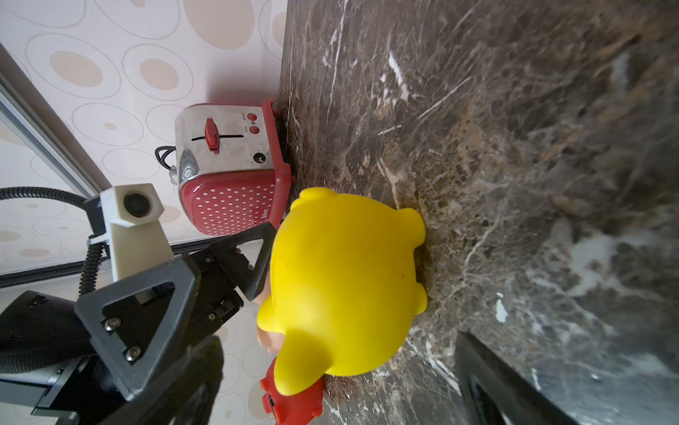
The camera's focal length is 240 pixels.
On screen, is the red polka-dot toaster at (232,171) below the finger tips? no
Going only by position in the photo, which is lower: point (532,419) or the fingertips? point (532,419)
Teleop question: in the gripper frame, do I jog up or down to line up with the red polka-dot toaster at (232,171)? down
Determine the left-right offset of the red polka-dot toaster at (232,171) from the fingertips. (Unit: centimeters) 17.8 to the left
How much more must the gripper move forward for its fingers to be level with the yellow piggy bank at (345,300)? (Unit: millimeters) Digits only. 32
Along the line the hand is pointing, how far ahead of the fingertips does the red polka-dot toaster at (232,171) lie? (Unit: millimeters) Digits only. 312
